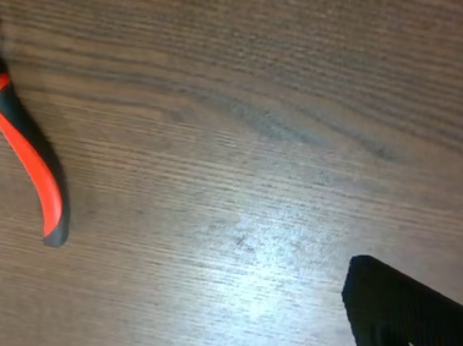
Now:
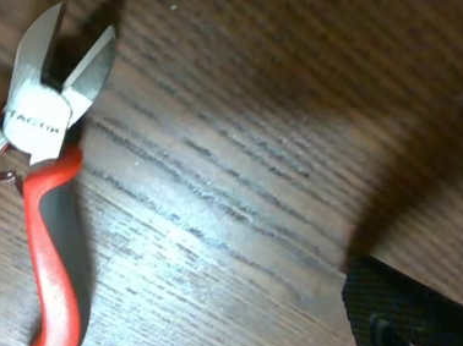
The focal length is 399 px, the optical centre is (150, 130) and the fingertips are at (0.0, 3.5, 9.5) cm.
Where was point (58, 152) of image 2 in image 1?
out of view
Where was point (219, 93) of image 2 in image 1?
[55, 15]
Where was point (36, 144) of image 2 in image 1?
out of view
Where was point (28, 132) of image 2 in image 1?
out of view
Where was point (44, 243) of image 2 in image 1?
[9, 129]
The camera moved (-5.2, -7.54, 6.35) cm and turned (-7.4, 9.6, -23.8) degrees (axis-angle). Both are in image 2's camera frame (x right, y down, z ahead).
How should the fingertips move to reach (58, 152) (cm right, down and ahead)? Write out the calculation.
In image 1: out of view, so can't triangulate
Estimated depth ≈ 8.0 cm
Right of the camera = (x − centre x) × depth / focal length = (58 − 150) × 8.0 / 399 = -1.8 cm
Down from the camera = (y − centre y) × depth / focal length = (152 − 130) × 8.0 / 399 = 0.4 cm
From the fingertips = (right, down, depth) − fingertips = (-1.8, 0.4, 8.0) − (0.0, 3.5, 9.5) = (-1.8, -3.1, -1.5) cm
Between the fingers? no
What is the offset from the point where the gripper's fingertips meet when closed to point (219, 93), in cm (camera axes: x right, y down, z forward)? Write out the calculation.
In image 1: (55, 15)
Lens distortion: small
Without the rotation = (55, 15) rotated by (7.4, -9.6, 23.8) degrees = (48, -96)
Shift in y = -96 − 93 = -189 px
Pixels from centre = -96 − 130 = -226 px
Depth = (focal length × move down − pixels from centre × move ahead) / shift = (399 × (-7.54) − (-226) × 6.35) / (-189) = (-3008.46 − (-1435.1)) / (-189) = -1573.36 / (-189) = 8.3 cm
Right of the camera = (x − centre x) × depth / focal length = (219 − 150) × 8.3 / 399 = 1.4 cm
Down from the camera = (y − centre y) × depth / focal length = (93 − 130) × 8.3 / 399 = -0.8 cm
From the fingertips = (right, down, depth) − fingertips = (1.4, -0.8, 8.3) − (0.0, 3.5, 9.5) = (1.4, -4.3, -1.2) cm
Between the fingers? no
